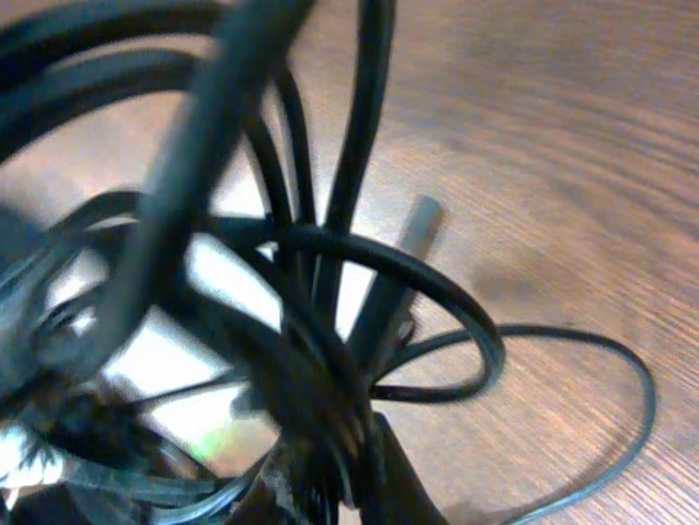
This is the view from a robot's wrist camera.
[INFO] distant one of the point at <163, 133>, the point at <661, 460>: The point at <163, 133>
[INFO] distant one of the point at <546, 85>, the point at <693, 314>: The point at <546, 85>
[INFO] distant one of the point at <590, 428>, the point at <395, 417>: The point at <395, 417>
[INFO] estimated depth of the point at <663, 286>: 6.4 in
